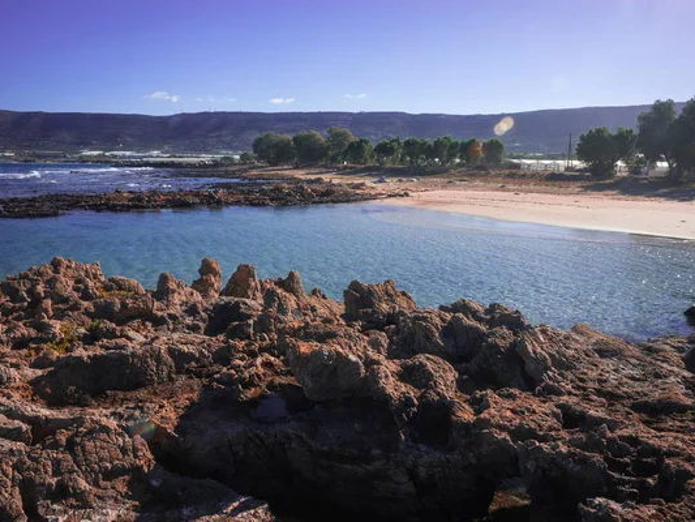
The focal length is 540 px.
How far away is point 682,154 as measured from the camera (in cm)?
5745

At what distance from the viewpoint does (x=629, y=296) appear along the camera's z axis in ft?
70.4

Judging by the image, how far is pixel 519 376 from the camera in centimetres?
969

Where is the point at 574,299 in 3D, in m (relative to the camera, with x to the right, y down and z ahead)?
(8.74, 1.48, 20.95)

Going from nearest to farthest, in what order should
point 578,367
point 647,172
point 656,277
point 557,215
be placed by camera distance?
point 578,367 → point 656,277 → point 557,215 → point 647,172

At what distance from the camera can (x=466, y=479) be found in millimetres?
7596

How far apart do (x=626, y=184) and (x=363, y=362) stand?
59451 millimetres

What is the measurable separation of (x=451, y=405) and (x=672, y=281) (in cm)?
2018

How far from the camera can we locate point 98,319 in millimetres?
12329

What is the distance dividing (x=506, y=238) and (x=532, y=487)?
96.0ft

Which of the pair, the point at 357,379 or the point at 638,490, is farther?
the point at 357,379

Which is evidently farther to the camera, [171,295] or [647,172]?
[647,172]

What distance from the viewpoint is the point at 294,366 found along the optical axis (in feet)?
28.7

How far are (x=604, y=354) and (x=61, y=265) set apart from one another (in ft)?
47.2

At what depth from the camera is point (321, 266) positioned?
2670 centimetres

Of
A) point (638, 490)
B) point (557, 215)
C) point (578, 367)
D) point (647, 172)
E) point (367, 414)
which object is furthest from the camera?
point (647, 172)

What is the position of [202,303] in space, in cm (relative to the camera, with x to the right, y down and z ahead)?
(-364, 107, 1366)

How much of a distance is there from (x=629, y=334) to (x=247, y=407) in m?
13.1

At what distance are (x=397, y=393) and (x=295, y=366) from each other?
171 centimetres

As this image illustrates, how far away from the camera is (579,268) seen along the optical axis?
87.0 feet

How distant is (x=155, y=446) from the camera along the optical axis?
774 centimetres

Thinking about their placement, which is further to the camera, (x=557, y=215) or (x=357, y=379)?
(x=557, y=215)

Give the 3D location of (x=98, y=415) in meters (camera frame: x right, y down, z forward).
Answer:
(-3.60, 2.23, 7.84)
